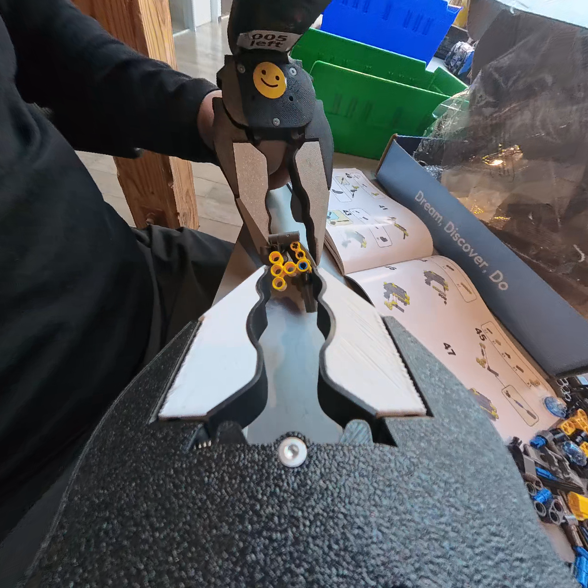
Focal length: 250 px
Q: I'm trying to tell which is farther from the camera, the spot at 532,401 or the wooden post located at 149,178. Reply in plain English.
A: That would be the wooden post located at 149,178.
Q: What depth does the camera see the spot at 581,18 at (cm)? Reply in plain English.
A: 18.2cm, roughly.
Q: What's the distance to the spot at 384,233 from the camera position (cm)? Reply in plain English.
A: The camera is 27.2cm from the spot at 384,233.
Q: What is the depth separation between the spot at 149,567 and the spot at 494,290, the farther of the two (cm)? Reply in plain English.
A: 21.5cm.
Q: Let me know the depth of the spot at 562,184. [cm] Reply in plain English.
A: Looks like 26.0cm.
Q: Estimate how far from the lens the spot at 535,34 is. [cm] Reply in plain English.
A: 22.7cm or so.
